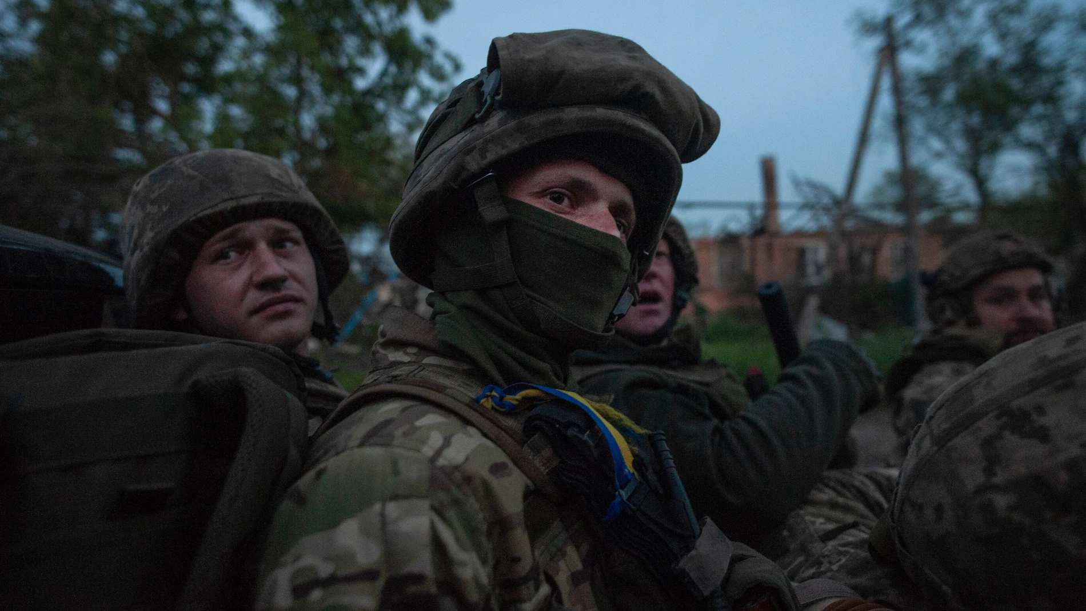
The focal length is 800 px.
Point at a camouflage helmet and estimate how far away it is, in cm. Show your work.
Location: (549, 114)
Opposite edges: (412, 172), (695, 95)
Apparent size = √((695 - 412)² + (172 - 95)²) = 293 px
Actual size ≈ 29.2 cm
Depth = focal length × actual size / apparent size = 800 × 29.2 / 293 = 79.7 cm
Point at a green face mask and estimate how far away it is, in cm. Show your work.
Location: (549, 287)
Opposite edges: (438, 330), (629, 256)
Apparent size = √((629 - 438)² + (330 - 256)²) = 205 px
Actual size ≈ 19.4 cm
Depth = focal length × actual size / apparent size = 800 × 19.4 / 205 = 75.7 cm
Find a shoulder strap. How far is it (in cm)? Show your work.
Location: (465, 412)
Opposite edges: (358, 388), (561, 495)
Apparent size = √((561 - 358)² + (495 - 388)²) = 229 px
Actual size ≈ 18.8 cm
Depth = focal length × actual size / apparent size = 800 × 18.8 / 229 = 65.7 cm
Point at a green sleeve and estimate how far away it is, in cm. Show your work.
Location: (756, 438)
Opposite edges: (591, 390), (875, 398)
Apparent size = √((875 - 591)² + (398 - 390)²) = 284 px
Actual size ≈ 35.6 cm
Depth = focal length × actual size / apparent size = 800 × 35.6 / 284 = 100.3 cm
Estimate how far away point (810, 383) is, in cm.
107.3
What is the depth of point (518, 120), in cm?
76.3
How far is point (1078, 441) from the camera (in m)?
0.591
